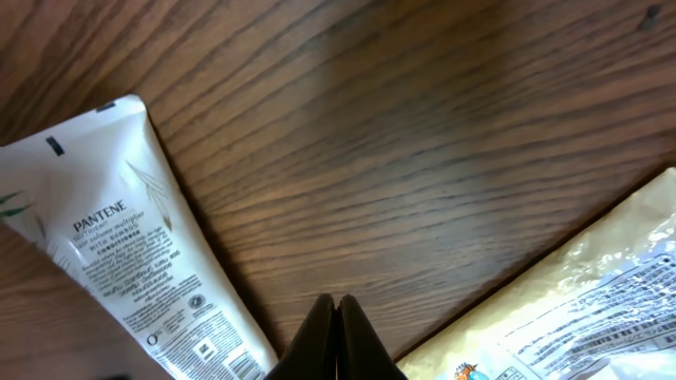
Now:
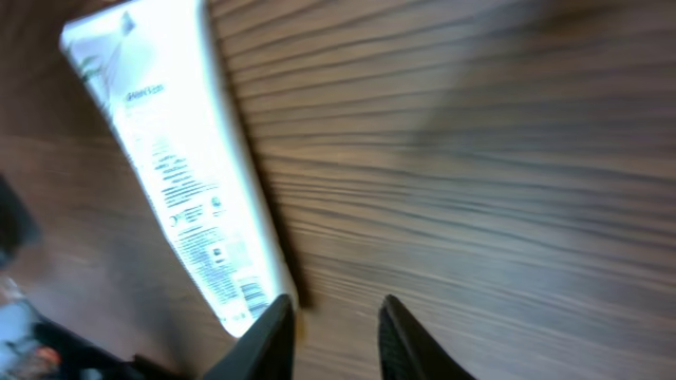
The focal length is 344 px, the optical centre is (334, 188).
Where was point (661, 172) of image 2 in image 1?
[302, 189]
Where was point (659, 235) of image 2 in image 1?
[334, 225]
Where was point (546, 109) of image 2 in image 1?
[221, 175]
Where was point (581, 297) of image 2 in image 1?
[335, 280]
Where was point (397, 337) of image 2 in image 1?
on the gripper
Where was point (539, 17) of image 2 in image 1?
[175, 128]
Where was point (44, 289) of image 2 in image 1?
out of view
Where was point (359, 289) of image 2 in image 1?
hidden
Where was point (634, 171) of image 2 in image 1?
[290, 194]
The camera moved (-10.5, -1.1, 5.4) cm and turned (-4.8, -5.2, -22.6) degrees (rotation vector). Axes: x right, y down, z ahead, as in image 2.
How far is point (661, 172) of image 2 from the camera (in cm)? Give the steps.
Match in image 1: (302, 189)
Lens distortion: small
Corrected for the turn = (302, 189) rotated by (4.8, 5.2, 22.6) degrees = (340, 155)
Disparity in x = 340 - 661 = -321 px
Pixels from centre = 340 - 334 = 6 px
Depth = (focal length * move right - pixels from centre * move ahead) / disparity = (344 * (-10.5) - 6 * 5.4) / (-321) = (-3612 - 32.4) / (-321) = -3644.4 / (-321) = 11.4 cm
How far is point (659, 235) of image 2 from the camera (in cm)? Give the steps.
Match in image 1: (334, 225)
Lens distortion: small
Corrected for the turn = (334, 225) rotated by (4.8, 5.2, 22.6) degrees = (356, 200)
Disparity in x = 356 - 659 = -303 px
Pixels from centre = 356 - 334 = 22 px
Depth = (focal length * move right - pixels from centre * move ahead) / disparity = (344 * (-10.5) - 22 * 5.4) / (-303) = (-3612 - 118.8) / (-303) = -3730.8 / (-303) = 12.3 cm
